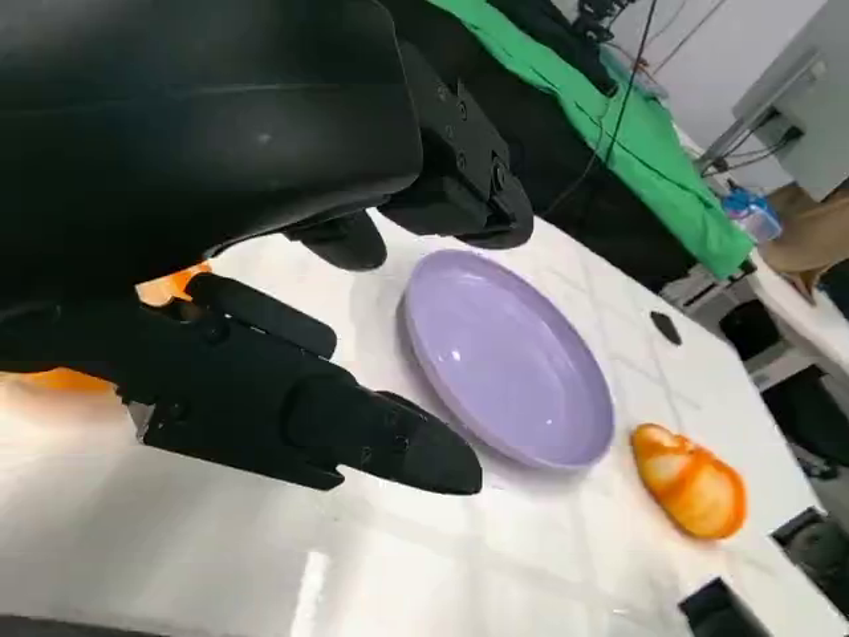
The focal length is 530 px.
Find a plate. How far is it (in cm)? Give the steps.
Location: (504, 360)
Endpoints: (420, 259), (591, 464)
Size in the image = √((591 - 420)² + (464 - 259)²) = 267 px
True size ≈ 19.3 cm
Depth = focal length × true size / size in the image = 530 × 19.3 / 267 = 38.3 cm
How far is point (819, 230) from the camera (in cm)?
111.6
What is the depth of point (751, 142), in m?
1.414
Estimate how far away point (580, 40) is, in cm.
115.6
